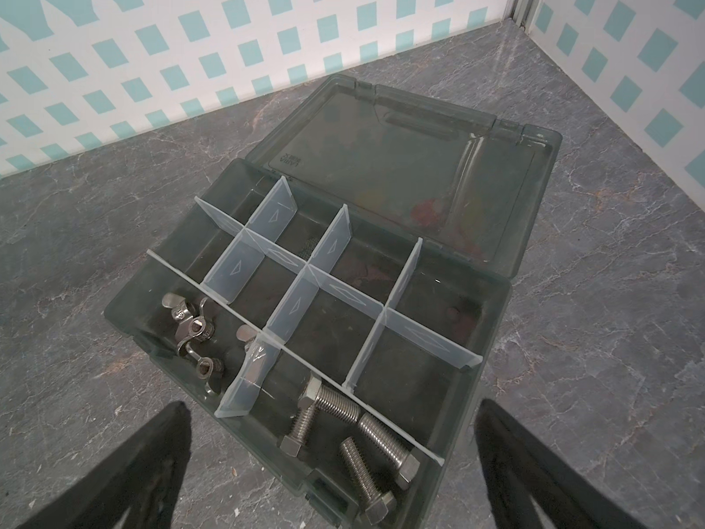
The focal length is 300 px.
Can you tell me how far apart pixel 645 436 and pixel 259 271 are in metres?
0.336

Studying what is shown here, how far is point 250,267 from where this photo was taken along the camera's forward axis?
30.0 cm

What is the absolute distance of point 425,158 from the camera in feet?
1.159

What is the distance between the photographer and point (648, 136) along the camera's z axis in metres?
0.372

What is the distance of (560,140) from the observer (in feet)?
1.074

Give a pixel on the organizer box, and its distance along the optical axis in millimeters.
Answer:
[495, 315], 233 millimeters

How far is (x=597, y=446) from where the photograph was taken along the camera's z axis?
0.759 ft

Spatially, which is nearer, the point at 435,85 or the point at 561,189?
the point at 561,189

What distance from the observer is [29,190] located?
1.325 feet

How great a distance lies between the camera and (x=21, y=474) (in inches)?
9.89

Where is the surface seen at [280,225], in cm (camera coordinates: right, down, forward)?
(-8.0, -4.0, 31.7)

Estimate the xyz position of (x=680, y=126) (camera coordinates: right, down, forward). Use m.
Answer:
(0.352, -0.140, 0.340)

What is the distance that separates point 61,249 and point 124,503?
0.437 m

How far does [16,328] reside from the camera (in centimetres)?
31.1

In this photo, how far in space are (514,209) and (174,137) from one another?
1.501 feet

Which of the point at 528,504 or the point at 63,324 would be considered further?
the point at 63,324

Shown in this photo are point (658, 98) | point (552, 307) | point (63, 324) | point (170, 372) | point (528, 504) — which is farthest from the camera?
point (658, 98)

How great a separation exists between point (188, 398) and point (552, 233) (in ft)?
1.235
